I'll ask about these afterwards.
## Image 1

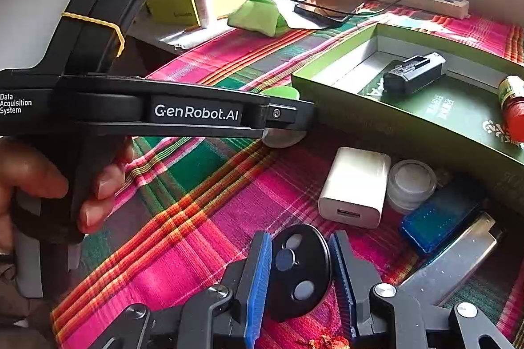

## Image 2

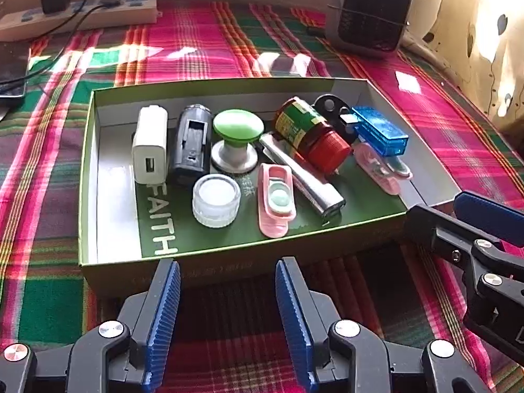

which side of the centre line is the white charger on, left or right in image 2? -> Left.
